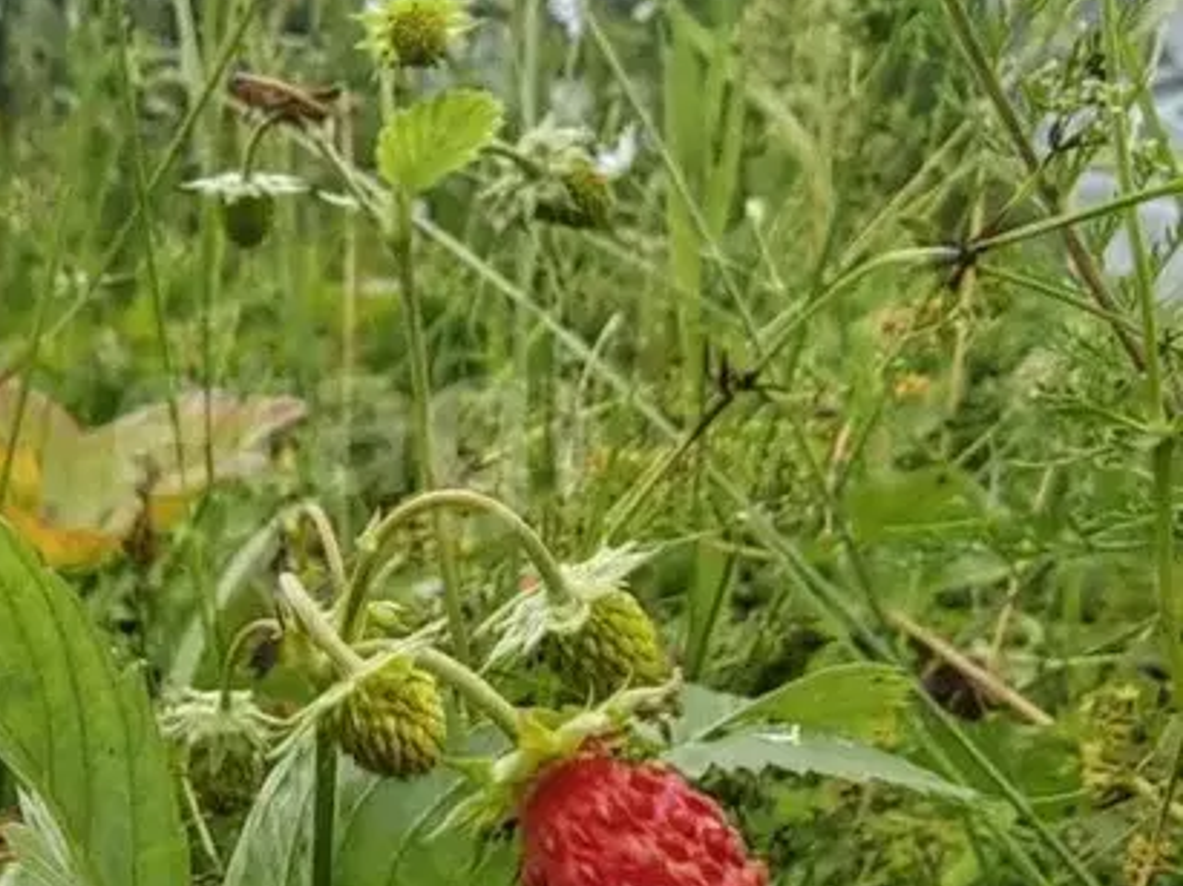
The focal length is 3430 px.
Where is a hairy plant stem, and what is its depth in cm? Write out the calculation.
Position in the image: (421, 375)
Edge pixels: (381, 70), (461, 657)
Span in pixels = √((461 - 381)² + (657 - 70)²) = 592 px
True span ≈ 3.9 cm
Depth = focal length · true span / span in pixels = 3430 · 3.9 / 592 = 22.6 cm
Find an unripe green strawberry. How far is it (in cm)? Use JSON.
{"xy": [220, 743], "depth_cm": 19.5}
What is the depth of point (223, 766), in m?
0.195
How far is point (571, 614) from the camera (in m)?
0.174
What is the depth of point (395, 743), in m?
0.165
